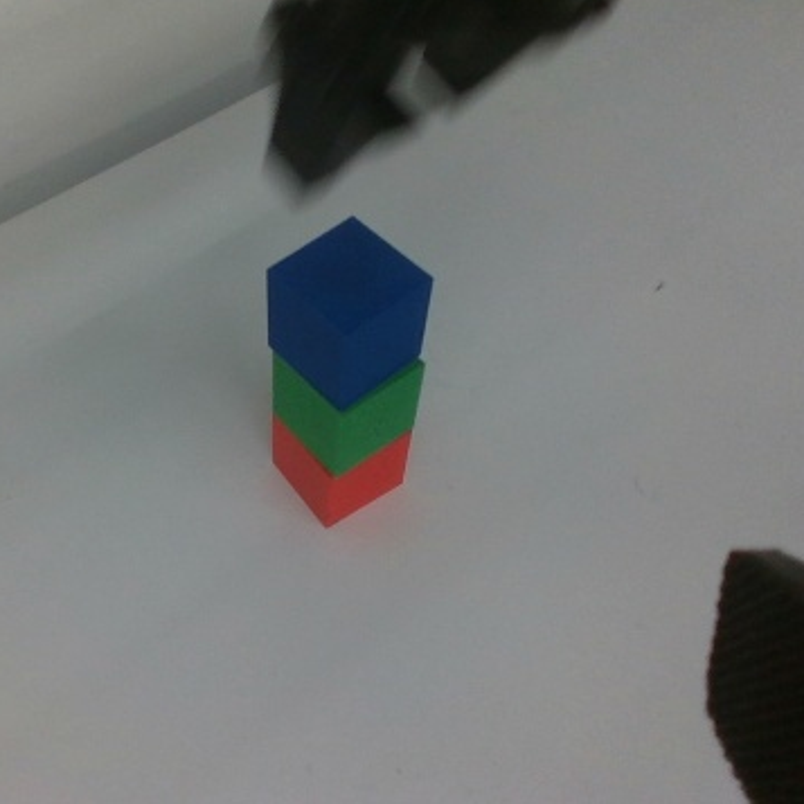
[request] How far in front of the tool tip does the green cube at 341,433 sit along the gripper's axis, ignoring sideways offset?
[reply] Roughly 315 mm.
[request] After going 140 mm forward, am I still short of the blue cube at 350,289?
[reply] Yes.
[request] What's the horizontal offset of the green cube at 341,433 from the tool tip in this view?
[reply] From here, 29 mm to the right.
